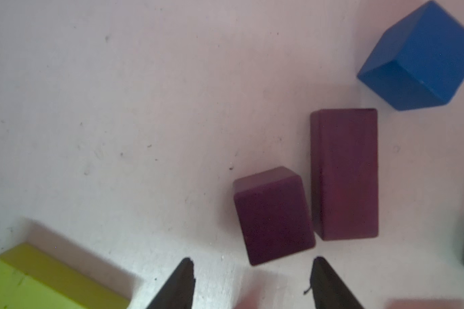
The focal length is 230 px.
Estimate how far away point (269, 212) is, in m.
0.09
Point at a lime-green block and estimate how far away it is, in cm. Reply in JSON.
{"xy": [43, 294], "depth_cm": 10.2}
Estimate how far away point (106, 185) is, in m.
0.12
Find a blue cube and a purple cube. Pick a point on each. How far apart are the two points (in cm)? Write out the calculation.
Blue cube: at (422, 54), depth ≈ 9.6 cm
Purple cube: at (273, 216), depth ≈ 9.4 cm
Gap in the image plane ≈ 9.0 cm
Depth gap = 9.6 − 9.4 = 0.2 cm
Total distance = √(gap in the image plane² + depth gap²) = √(9.0² + 0.2²) = 9.0 cm
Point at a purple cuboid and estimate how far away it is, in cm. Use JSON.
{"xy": [343, 173], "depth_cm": 10.9}
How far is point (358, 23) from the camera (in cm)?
12.4
